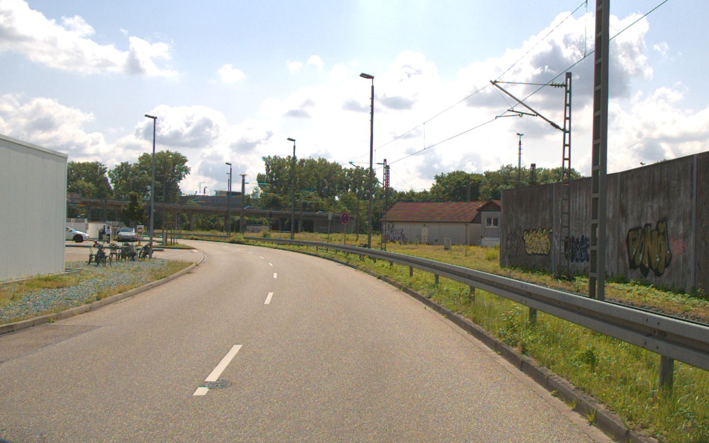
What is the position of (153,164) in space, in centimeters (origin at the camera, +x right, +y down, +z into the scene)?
(-1075, -289, 3795)

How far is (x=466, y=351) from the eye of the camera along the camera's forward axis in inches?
358

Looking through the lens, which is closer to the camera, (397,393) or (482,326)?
(397,393)

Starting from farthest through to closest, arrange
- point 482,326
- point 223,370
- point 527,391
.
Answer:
1. point 482,326
2. point 223,370
3. point 527,391

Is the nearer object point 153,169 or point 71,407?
point 71,407

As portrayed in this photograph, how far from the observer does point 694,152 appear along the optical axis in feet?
67.3

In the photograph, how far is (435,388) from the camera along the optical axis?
22.5ft

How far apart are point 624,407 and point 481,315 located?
550cm

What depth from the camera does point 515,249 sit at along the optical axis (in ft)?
119

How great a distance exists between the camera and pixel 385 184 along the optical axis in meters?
59.1

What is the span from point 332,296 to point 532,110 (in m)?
13.5

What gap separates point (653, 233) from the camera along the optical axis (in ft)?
76.4

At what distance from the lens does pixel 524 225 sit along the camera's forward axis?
3531cm

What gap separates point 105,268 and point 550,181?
1980cm

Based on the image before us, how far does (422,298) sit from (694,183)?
32.8ft

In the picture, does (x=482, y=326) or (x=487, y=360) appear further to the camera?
(x=482, y=326)

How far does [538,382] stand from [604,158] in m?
4.63

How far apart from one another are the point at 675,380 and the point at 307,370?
3824 millimetres

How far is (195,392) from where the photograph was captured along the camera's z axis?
6.81m

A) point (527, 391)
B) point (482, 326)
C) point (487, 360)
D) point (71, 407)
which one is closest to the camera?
point (71, 407)

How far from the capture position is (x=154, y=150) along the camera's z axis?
38.1 meters

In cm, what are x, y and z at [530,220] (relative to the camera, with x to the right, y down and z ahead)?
(878, -4, 3471)

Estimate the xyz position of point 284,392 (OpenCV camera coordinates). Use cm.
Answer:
(-69, 162, 694)
